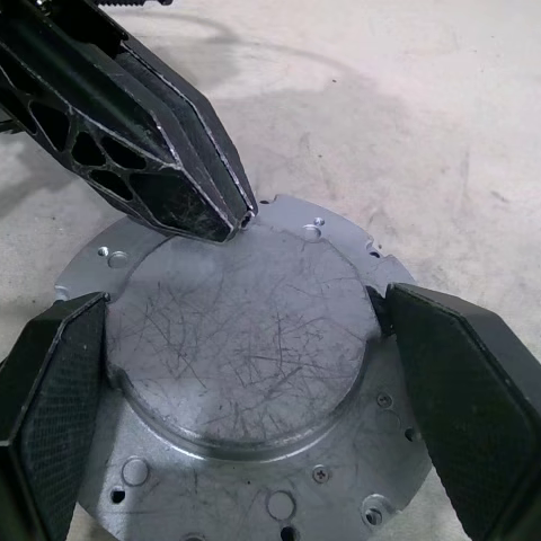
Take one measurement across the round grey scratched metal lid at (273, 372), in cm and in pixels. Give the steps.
True span ≈ 6.2 cm
Opposite edges: (106, 388), (398, 361)
Span in pixels = √((398 - 106)² + (388 - 361)²) = 293 px
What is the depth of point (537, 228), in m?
0.158
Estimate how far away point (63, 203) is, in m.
0.166
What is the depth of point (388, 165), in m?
0.177
